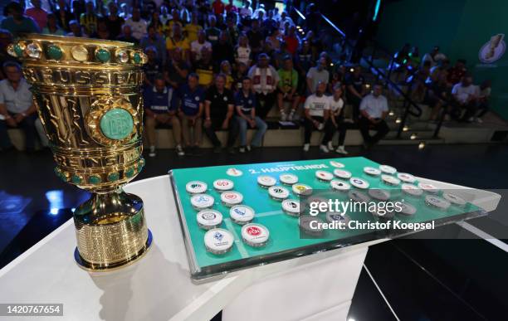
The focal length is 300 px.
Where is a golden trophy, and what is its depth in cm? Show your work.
Location: (94, 137)
Edges: (70, 37), (122, 265)
Apparent size = sqrt((122 - 70)**2 + (265 - 37)**2) = 234 px
Real size ~ 51.3 cm
Depth = focal length * real size / apparent size = 300 * 51.3 / 234 = 65.8 cm
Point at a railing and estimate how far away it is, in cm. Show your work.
Location: (381, 74)
Edges: (295, 7), (437, 133)
Apparent size = sqrt((437 - 295)**2 + (133 - 7)**2) = 190 px
Real size ~ 296.4 cm
Depth = focal length * real size / apparent size = 300 * 296.4 / 190 = 468.0 cm
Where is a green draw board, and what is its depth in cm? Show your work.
Location: (289, 224)
Edges: (179, 219), (481, 209)
Apparent size = sqrt((481 - 179)**2 + (219 - 209)**2) = 302 px
Real size ~ 89.3 cm
Depth = focal length * real size / apparent size = 300 * 89.3 / 302 = 88.7 cm
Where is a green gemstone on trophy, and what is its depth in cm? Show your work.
Location: (116, 124)
Edges: (100, 129), (132, 119)
Apparent size = sqrt((132 - 100)**2 + (129 - 119)**2) = 34 px
Real size ~ 7.3 cm
Depth = focal length * real size / apparent size = 300 * 7.3 / 34 = 64.4 cm
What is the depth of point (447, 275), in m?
1.292
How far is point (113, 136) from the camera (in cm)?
66.2
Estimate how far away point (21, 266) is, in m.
0.736
